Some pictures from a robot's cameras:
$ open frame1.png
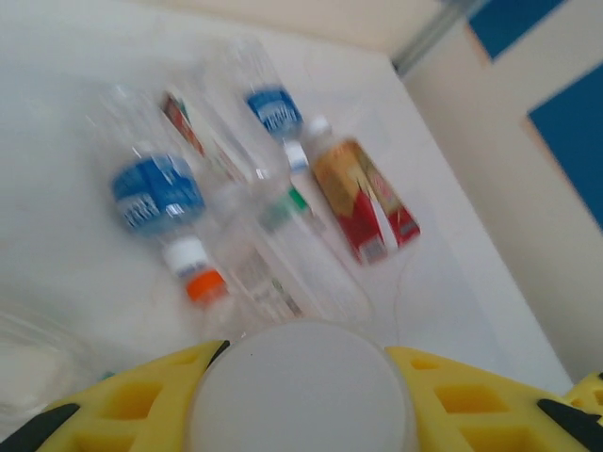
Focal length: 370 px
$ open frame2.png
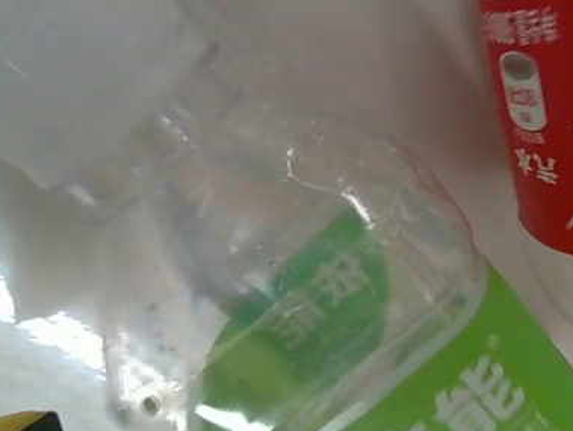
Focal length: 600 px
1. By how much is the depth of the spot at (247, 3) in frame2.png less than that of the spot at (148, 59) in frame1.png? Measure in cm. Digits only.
28.7
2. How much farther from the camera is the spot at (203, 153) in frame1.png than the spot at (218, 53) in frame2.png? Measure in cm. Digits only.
23.2
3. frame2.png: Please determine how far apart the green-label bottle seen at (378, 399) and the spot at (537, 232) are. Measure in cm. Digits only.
4.4
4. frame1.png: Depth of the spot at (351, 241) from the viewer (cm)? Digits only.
43.2
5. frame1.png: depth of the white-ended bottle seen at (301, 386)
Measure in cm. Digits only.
6.6
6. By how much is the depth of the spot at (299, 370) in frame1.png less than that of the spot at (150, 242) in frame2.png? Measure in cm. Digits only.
6.1
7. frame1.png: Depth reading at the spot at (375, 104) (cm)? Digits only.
62.0
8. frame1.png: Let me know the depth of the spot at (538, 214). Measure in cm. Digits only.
63.1
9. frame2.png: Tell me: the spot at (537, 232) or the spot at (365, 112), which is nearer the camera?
spot at (537, 232)
